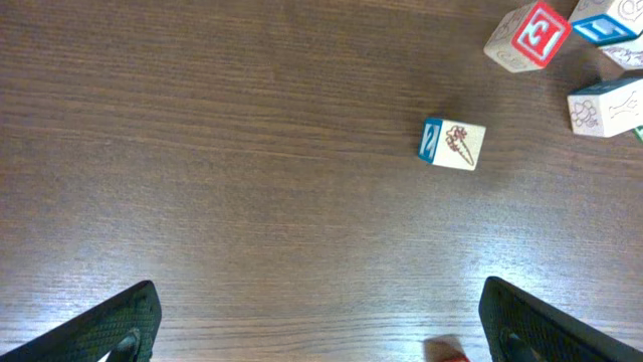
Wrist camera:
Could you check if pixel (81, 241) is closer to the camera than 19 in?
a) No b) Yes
b
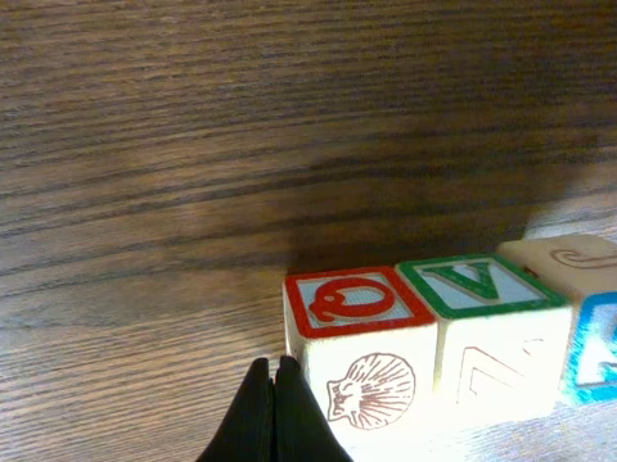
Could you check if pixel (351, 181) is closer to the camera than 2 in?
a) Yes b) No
b
